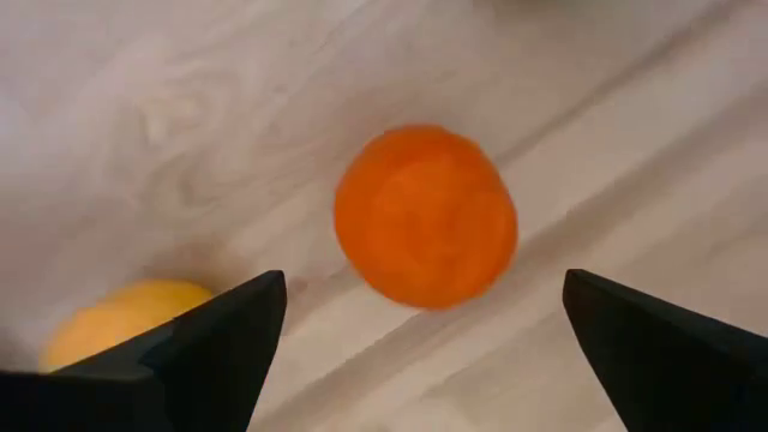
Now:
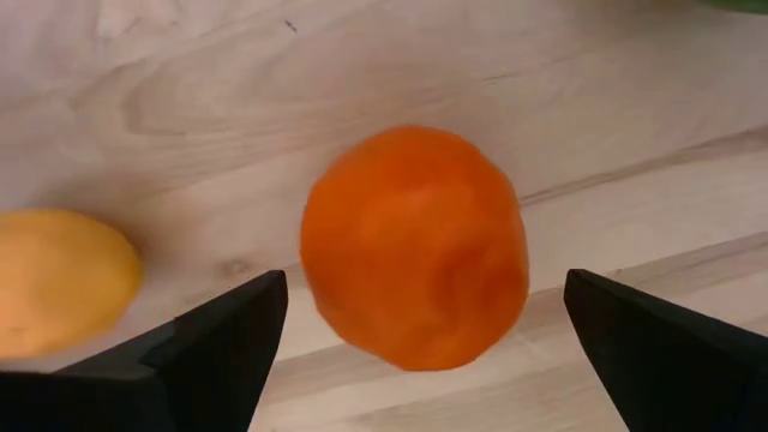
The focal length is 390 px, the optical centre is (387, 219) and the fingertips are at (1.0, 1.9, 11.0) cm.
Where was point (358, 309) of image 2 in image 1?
[393, 271]
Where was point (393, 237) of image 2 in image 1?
[402, 206]
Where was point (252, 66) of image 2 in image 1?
[262, 129]
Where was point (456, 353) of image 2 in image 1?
[473, 283]
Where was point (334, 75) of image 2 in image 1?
[323, 115]
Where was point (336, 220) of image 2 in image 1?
[359, 207]
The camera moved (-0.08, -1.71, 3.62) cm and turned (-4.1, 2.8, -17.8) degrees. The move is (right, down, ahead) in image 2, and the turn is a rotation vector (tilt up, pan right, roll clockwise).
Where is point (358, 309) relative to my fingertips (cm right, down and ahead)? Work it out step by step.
In image 1: (393, 271)
Lens distortion: small
Corrected for the turn = (393, 271) rotated by (4.1, -2.8, 17.8) degrees = (362, 240)
Disparity in y = 240 - 309 = -69 px
Pixels from centre = 240 - 219 = 21 px
Depth = (focal length × move down - pixels from centre × move ahead) / disparity = (390 × (-1.71) - 21 × 3.62) / (-69) = (-666.9 - 76.02) / (-69) = -742.92 / (-69) = 10.8 cm
Right of the camera = (x - centre x) × depth / focal length = (358 - 387) × 10.8 / 390 = -0.8 cm
Down from the camera = (y - centre y) × depth / focal length = (309 - 219) × 10.8 / 390 = 2.5 cm
Offset = (right, down, depth) - fingertips = (-0.8, 2.5, 10.8) - (1.0, 1.9, 11.0) = (-1.8, 0.6, -0.2) cm
Between the fingers? yes
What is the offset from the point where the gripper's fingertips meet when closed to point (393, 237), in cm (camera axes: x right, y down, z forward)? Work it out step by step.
In image 1: (402, 206)
Lens distortion: small
Corrected for the turn = (402, 206) rotated by (4.1, -2.8, 17.8) degrees = (391, 181)
Disparity in y = 181 - 237 = -56 px
Pixels from centre = 181 - 219 = -38 px
Depth = (focal length × move down - pixels from centre × move ahead) / disparity = (390 × (-1.71) - (-38) × 3.62) / (-56) = (-666.9 - (-137.56)) / (-56) = -529.34 / (-56) = 9.5 cm
Right of the camera = (x - centre x) × depth / focal length = (393 - 387) × 9.5 / 390 = 0.1 cm
Down from the camera = (y - centre y) × depth / focal length = (237 - 219) × 9.5 / 390 = 0.4 cm
Offset = (right, down, depth) - fingertips = (0.1, 0.4, 9.5) - (1.0, 1.9, 11.0) = (-0.9, -1.5, -1.5) cm
Between the fingers? no
